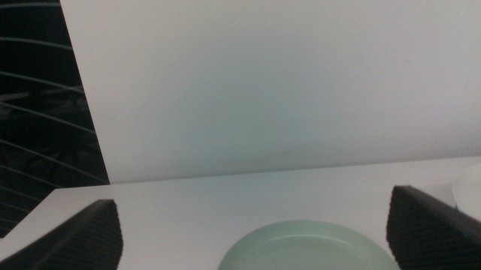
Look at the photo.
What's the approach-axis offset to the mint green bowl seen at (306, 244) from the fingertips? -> approx. 22.7 cm
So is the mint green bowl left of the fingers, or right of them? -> right
